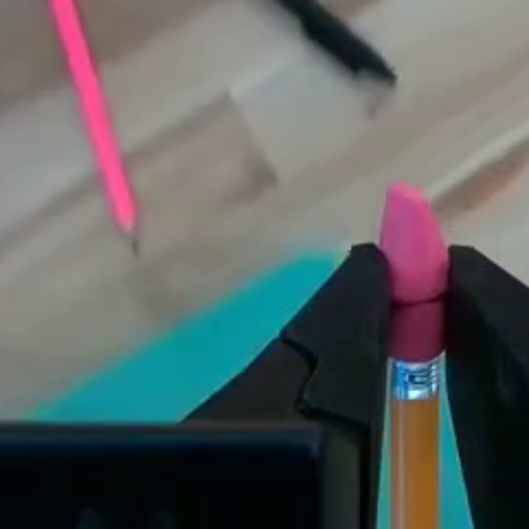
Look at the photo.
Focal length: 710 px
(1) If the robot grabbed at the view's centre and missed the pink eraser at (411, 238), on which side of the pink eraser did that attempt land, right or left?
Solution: left
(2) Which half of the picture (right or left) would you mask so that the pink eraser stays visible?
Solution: left
